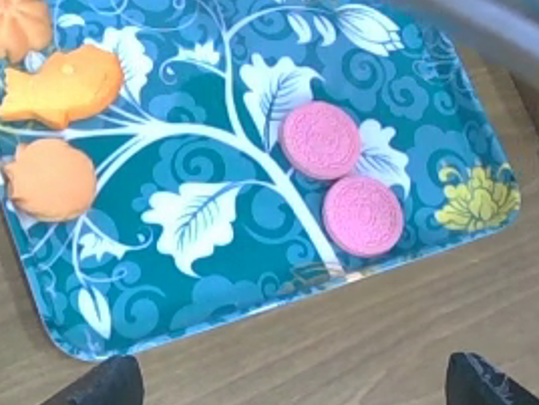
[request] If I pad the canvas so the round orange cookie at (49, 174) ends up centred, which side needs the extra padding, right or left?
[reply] Left.
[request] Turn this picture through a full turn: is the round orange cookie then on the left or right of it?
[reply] Left.
